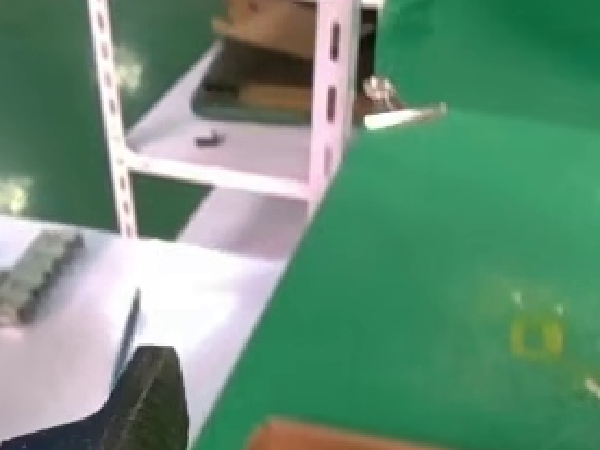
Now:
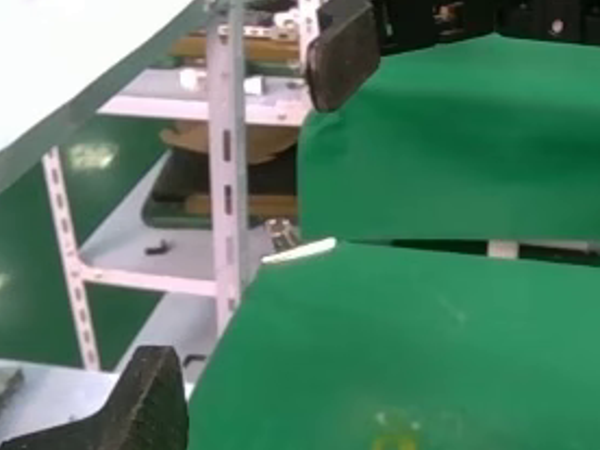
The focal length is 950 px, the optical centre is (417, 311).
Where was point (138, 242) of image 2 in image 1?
[187, 132]
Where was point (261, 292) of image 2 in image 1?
[365, 156]
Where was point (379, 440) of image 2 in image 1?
[518, 322]
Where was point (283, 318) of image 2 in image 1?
[393, 186]
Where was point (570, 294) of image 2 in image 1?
out of view
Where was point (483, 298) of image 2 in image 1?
out of view
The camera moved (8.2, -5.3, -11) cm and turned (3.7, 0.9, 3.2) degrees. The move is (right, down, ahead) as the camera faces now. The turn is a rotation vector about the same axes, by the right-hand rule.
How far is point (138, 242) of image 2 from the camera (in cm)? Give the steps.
In image 1: (187, 132)
Lens distortion: small
With the camera's turn undone = (187, 132) rotated by (-3.7, -0.9, -3.2) degrees = (166, 208)
Parallax in y = 208 - 242 = -34 px
Pixels from centre = 208 - 311 = -103 px
Depth = (focal length × move down - pixels from centre × move ahead) / parallax = (950 × (-5.3) - (-103) × (-11)) / (-34) = (-5035 - 1133) / (-34) = -6168 / (-34) = 181.4 cm
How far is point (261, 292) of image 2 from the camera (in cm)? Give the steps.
In image 1: (365, 156)
Lens distortion: small
With the camera's turn undone = (365, 156) rotated by (-3.7, -0.9, -3.2) degrees = (344, 222)
Parallax in x = 344 - 261 = 83 px
Pixels from centre = 344 - 417 = -73 px
Depth = (focal length × move right - pixels from centre × move ahead) / parallax = (950 × 8.2 - (-73) × (-11)) / 83 = (7790 - 803) / 83 = 6987 / 83 = 84.2 cm
